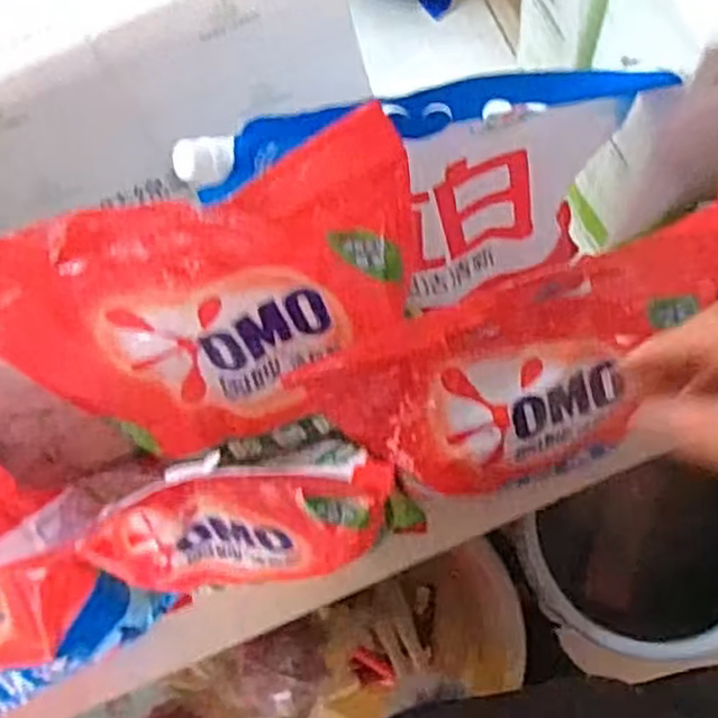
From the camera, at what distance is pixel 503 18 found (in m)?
0.865

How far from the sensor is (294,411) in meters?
0.586

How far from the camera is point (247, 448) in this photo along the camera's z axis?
611mm

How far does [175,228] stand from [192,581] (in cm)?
31.9

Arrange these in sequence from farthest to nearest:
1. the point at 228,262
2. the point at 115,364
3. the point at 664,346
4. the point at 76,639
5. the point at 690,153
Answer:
1. the point at 76,639
2. the point at 690,153
3. the point at 115,364
4. the point at 228,262
5. the point at 664,346

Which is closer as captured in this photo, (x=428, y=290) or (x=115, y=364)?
(x=115, y=364)

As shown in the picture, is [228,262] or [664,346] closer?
[664,346]

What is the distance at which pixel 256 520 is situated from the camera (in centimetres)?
56.8

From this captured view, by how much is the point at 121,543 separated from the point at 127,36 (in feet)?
1.125

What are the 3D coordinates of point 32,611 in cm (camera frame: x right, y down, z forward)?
(-23.2, 18.1, 61.6)

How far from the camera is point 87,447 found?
0.671 m

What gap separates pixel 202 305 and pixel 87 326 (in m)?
0.070

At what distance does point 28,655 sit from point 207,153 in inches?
16.15

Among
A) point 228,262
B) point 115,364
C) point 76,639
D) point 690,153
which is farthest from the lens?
point 76,639

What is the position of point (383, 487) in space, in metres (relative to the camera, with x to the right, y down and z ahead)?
(0.016, 0.074, 0.476)

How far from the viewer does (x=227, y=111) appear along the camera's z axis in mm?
573

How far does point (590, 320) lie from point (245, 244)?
0.233 metres

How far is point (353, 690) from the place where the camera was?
41.57 inches

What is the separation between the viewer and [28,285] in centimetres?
47.0

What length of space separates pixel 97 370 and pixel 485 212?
30.1 cm

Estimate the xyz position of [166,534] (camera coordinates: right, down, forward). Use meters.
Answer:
(-0.129, 0.119, 0.572)

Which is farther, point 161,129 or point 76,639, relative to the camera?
point 76,639

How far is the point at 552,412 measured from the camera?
0.572m
